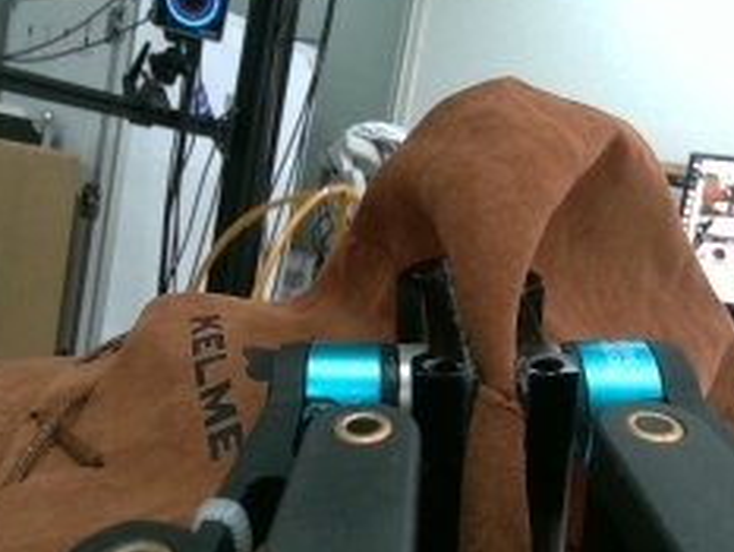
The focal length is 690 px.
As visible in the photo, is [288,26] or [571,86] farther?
[571,86]

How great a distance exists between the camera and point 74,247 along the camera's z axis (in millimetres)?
1973

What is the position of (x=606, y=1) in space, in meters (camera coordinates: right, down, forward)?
(1.147, -1.314, 3.229)

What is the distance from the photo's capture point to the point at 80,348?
6.500 feet

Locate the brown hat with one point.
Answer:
(42, 455)

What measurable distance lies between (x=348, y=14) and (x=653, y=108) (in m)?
1.573

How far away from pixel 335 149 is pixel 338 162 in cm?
6.3

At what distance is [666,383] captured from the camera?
0.280 ft

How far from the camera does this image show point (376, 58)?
12.150 feet

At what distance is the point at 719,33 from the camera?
9.575 ft

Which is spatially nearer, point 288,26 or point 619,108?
point 288,26

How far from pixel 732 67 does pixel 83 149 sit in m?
2.607

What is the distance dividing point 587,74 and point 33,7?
238.8 centimetres

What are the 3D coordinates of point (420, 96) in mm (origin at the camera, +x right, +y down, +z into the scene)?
(305, -1015, 3866)

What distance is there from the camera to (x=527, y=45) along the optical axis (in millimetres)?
3476

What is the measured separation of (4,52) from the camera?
7.895ft

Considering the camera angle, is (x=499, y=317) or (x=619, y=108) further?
(x=619, y=108)

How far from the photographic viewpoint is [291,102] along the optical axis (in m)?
1.530
